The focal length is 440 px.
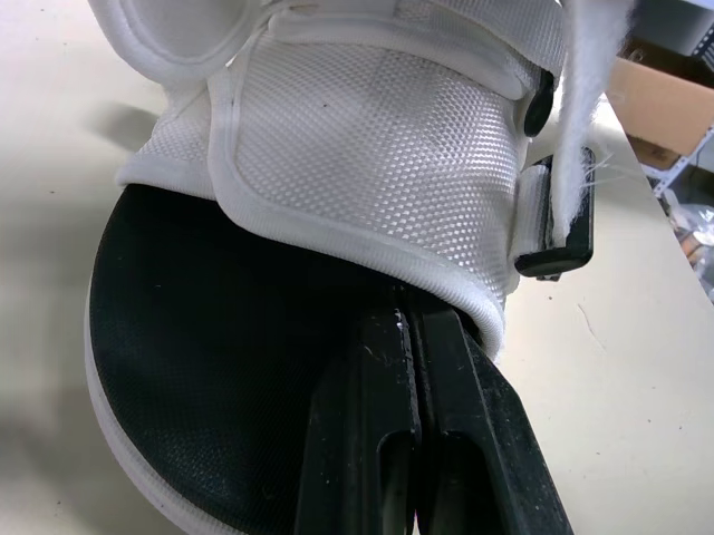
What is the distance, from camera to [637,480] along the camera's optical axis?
0.11 m

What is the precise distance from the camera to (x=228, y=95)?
0.10 m

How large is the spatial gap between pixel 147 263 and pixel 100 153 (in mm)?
63

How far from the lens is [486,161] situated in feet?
0.31

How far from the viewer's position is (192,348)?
0.289 feet

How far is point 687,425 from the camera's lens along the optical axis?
0.13 m

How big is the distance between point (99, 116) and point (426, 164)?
0.12 metres

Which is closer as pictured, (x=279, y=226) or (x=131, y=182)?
(x=279, y=226)

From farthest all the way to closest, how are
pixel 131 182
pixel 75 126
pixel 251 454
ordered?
1. pixel 75 126
2. pixel 131 182
3. pixel 251 454

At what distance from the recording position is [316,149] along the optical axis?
84 mm

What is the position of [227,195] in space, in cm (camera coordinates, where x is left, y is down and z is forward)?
(2.5, -1.4, 8.3)

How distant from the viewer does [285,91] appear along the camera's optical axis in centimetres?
9.3

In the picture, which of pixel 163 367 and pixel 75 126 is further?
pixel 75 126

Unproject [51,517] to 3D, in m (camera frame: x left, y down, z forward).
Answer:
(0.054, 0.043, 0.076)

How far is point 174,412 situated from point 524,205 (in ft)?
0.28

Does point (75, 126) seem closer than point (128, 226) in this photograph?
No

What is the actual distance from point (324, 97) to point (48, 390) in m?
0.08

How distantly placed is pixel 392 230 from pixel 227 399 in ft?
0.15

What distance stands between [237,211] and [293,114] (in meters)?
0.02

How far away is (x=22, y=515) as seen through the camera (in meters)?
0.08

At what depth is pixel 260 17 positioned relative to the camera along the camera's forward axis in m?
0.10

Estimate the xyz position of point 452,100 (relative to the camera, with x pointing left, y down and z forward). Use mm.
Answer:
(-20, -37, 95)

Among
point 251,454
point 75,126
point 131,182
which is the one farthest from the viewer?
point 75,126
